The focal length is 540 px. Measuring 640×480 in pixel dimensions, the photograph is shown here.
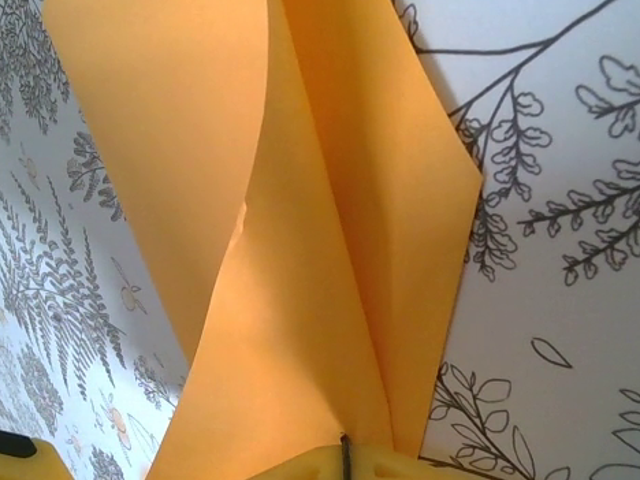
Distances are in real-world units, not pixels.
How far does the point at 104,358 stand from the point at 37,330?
0.084 meters

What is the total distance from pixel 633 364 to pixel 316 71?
0.191 feet

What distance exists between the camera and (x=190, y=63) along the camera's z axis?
0.356 feet

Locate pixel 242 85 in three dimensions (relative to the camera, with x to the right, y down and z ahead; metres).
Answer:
(-0.014, -0.028, 0.100)

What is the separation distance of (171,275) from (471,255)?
8.7 centimetres

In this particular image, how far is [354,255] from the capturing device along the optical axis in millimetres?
84

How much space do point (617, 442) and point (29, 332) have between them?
0.919 feet

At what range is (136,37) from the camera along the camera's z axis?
0.119 metres

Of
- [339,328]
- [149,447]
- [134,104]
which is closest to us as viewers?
[339,328]

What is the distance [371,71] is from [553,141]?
2.7cm

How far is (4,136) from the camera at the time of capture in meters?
0.215

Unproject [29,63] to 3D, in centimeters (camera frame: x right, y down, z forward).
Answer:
(-9.3, -5.6, 17.6)

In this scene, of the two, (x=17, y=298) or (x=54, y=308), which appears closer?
(x=54, y=308)

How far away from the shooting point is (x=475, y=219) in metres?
0.071

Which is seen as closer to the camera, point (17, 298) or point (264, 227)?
point (264, 227)

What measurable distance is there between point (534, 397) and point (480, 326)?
0.012 meters

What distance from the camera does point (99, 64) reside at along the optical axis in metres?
0.134

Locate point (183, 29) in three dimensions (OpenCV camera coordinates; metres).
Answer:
(-0.026, -0.041, 0.107)

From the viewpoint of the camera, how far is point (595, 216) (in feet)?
0.196

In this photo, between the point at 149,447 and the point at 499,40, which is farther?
the point at 149,447

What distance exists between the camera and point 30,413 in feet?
1.085

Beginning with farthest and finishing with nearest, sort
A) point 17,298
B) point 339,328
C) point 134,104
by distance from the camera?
1. point 17,298
2. point 134,104
3. point 339,328

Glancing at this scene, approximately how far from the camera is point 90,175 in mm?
163
